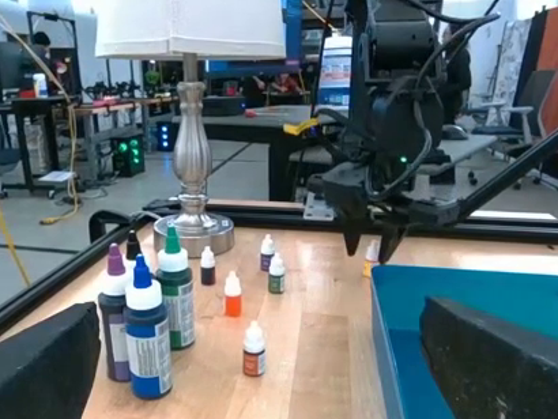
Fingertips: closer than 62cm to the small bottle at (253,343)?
yes

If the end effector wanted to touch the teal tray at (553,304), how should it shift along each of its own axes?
right: 29.1cm, then down: 13.8cm, then forward: 25.0cm

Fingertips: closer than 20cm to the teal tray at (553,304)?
no

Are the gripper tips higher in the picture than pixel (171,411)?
yes

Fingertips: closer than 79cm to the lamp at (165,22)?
yes

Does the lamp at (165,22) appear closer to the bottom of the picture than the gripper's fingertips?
no

